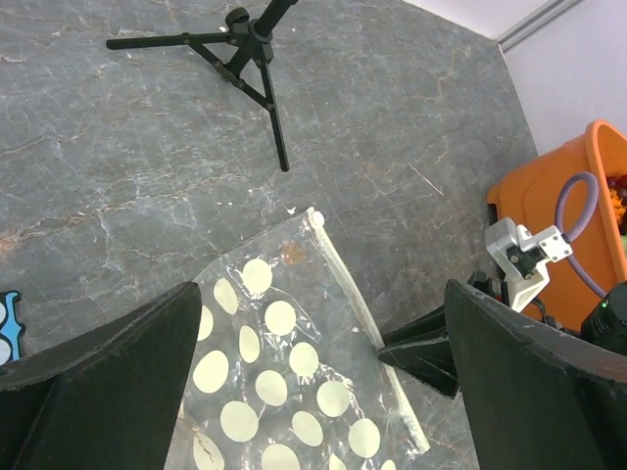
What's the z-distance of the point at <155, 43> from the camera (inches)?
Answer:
Approximately 14.2 in.
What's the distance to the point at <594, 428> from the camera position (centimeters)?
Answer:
I'd say 6.4 cm.
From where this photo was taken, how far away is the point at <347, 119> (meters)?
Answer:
It's about 0.508 m away.
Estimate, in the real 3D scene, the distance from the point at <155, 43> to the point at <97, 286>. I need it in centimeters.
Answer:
About 20.8 cm.
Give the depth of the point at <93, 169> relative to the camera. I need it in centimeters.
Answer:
About 32.5 cm.
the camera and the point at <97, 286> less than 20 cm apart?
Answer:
no
